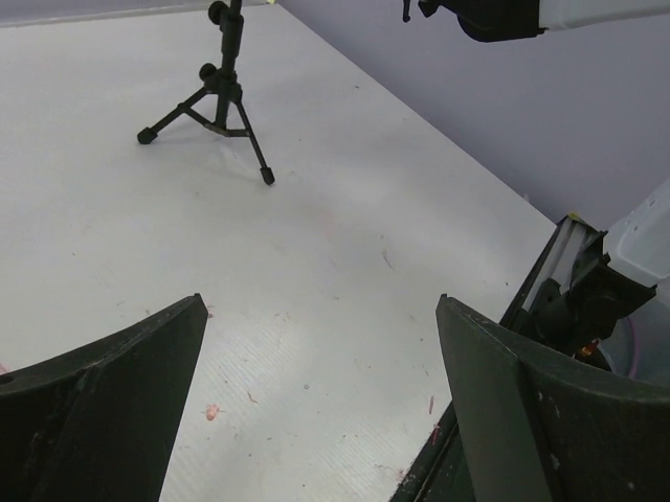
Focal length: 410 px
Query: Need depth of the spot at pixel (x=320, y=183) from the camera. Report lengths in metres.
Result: 0.555 metres.
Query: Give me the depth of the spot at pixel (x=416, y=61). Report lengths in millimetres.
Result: Its depth is about 762 millimetres.
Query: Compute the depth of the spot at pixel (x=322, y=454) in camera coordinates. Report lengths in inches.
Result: Roughly 13.7 inches.
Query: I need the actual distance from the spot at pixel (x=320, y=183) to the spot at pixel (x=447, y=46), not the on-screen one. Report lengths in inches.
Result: I get 15.2 inches.
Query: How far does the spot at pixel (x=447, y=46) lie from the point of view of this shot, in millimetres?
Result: Its depth is about 719 millimetres.
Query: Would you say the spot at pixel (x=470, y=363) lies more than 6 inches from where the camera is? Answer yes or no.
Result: No
